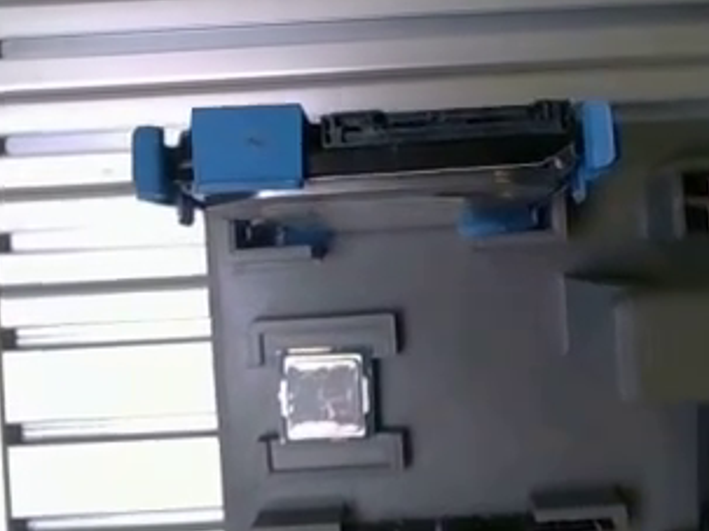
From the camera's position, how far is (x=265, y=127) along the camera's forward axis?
22.1cm

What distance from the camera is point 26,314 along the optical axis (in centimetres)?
38.8

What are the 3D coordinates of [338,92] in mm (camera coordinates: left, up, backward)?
(6, 71, -379)

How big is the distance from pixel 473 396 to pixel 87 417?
0.519 feet

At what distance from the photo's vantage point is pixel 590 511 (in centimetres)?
34.6

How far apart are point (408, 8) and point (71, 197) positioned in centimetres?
15.8

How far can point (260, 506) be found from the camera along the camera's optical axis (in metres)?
0.375

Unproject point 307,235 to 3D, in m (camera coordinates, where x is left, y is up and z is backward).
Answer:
(0.017, 0.012, -0.358)

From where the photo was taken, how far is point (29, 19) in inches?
15.23

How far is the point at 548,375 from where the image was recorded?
1.204 ft

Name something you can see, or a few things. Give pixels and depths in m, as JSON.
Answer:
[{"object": "tray", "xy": [487, 328], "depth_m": 0.368}, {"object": "ram", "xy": [373, 527], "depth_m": 0.369}]

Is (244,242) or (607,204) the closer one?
(244,242)

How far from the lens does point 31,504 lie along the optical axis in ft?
1.279

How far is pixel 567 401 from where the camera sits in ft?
1.203

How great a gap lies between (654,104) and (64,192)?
0.800 ft

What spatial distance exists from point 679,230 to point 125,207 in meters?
0.219

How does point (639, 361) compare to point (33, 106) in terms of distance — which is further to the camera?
point (33, 106)

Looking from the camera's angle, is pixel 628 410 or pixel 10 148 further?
pixel 10 148
